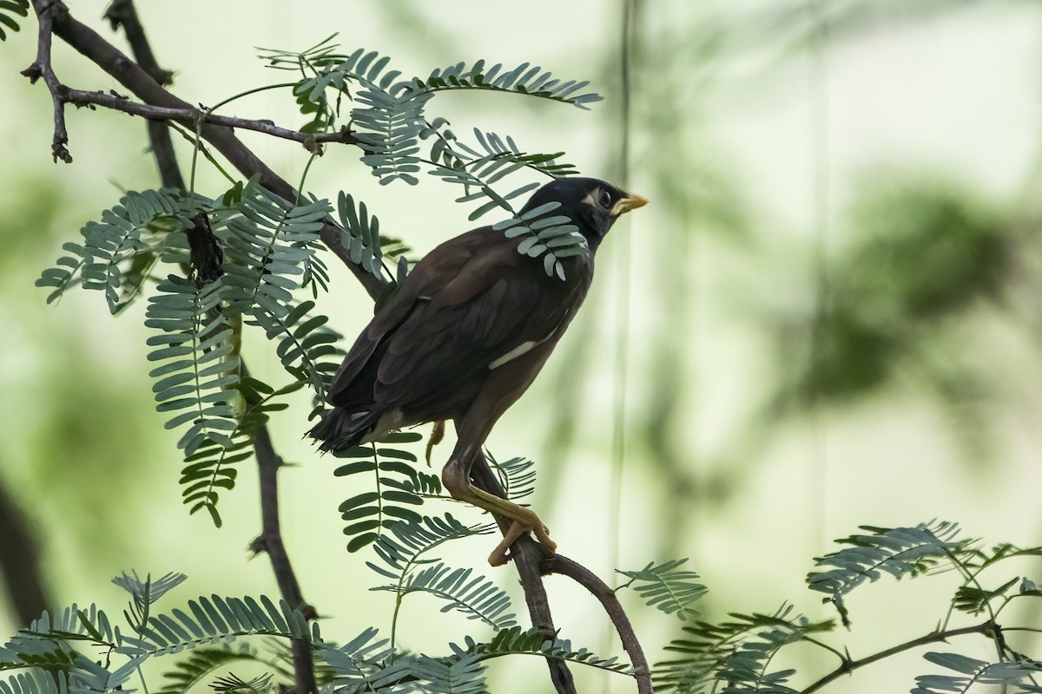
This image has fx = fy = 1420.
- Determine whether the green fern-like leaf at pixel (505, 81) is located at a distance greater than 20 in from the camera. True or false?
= True.
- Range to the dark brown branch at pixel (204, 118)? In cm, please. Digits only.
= 68
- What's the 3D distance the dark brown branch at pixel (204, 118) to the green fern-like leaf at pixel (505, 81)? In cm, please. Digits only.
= 15
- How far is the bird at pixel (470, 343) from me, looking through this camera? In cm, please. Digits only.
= 74
